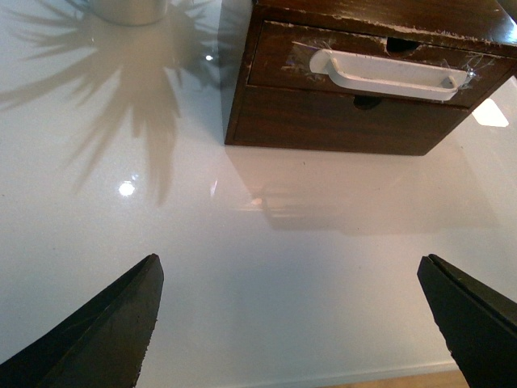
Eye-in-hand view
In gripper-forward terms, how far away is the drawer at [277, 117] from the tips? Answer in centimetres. Still 33.7 centimetres.
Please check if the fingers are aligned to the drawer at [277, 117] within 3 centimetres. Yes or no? no
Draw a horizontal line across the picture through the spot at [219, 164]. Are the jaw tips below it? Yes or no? Yes.
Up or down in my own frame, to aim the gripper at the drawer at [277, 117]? Shift down.
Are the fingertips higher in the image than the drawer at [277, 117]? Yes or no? No.
